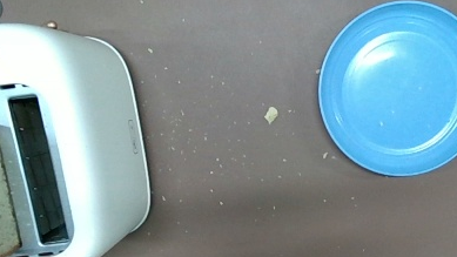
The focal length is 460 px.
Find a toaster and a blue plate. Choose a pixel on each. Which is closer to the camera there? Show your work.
Toaster: pixel (53, 88), depth ≈ 37.5 cm
Blue plate: pixel (405, 80), depth ≈ 53.4 cm
Compare the depths: 37.5 < 53.4
Closer to the camera: toaster
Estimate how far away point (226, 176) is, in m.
0.56
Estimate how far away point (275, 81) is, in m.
0.54
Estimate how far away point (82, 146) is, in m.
0.39
